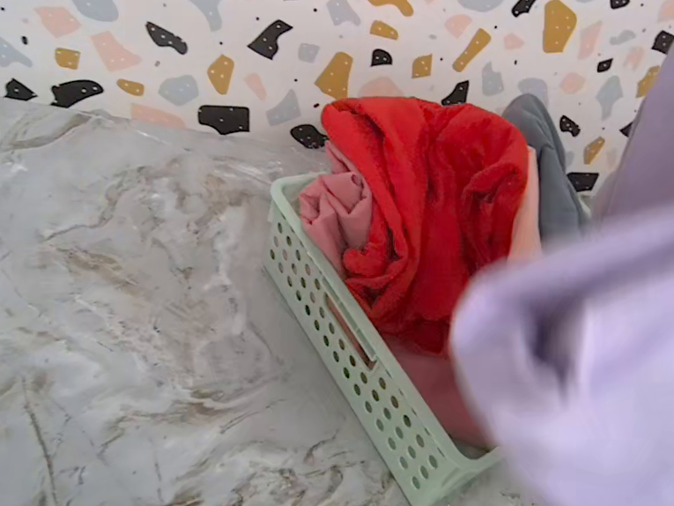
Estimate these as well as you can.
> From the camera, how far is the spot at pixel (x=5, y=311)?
413 mm
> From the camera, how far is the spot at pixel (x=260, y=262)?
527 mm
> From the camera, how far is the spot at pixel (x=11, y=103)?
553 mm
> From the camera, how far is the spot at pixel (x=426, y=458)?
388 mm
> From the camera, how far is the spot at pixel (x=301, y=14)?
592 mm
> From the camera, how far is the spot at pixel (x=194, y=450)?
392 mm
